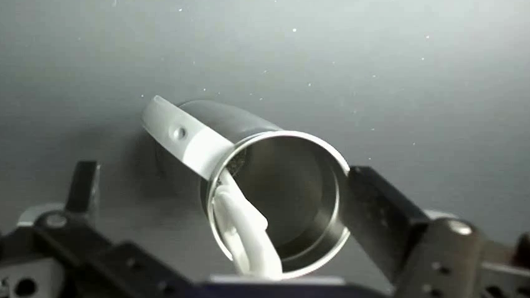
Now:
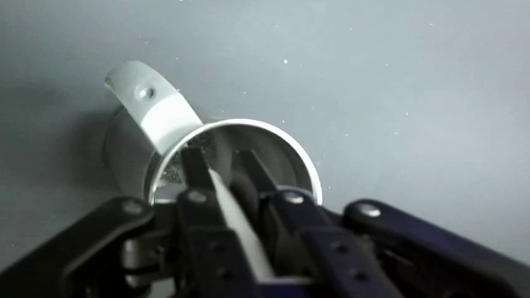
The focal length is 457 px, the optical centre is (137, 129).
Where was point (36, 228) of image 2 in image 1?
hidden
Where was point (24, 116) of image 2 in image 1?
[79, 157]
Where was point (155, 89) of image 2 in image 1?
[185, 128]
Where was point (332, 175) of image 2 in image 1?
[374, 118]
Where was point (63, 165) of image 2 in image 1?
[126, 188]
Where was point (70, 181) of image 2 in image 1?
[136, 200]
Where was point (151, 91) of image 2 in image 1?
[183, 131]
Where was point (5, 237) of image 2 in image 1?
hidden
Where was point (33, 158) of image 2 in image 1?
[99, 190]
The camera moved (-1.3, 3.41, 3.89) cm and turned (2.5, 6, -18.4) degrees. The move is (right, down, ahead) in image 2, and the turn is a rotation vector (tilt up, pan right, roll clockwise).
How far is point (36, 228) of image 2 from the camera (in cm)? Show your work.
Match in image 1: hidden, so can't triangulate
Estimated depth ≈ 44.2 cm
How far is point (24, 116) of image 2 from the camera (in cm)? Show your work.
Match in image 1: (79, 157)
Lens distortion: small
Without the rotation = (79, 157) rotated by (-2.5, -6, 18.4) degrees = (21, 150)
Shift in y = 150 − 116 = 34 px
Pixels from centre = 150 − 129 = 21 px
Depth = (focal length × move down − pixels from centre × move ahead) ÷ shift = (457 × 3.41 − 21 × 3.89) ÷ 34 = (1558.37 − 81.69) ÷ 34 = 1476.68 ÷ 34 = 43.4 cm
